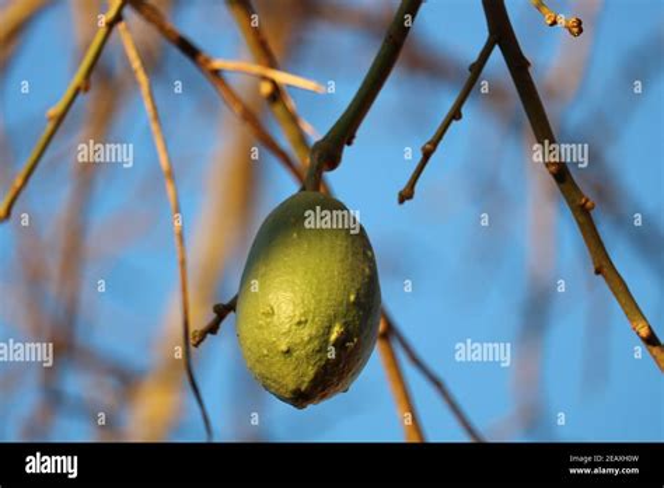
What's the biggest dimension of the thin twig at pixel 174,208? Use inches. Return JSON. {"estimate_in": 12.2}
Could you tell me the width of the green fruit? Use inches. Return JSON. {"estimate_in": 3.4}
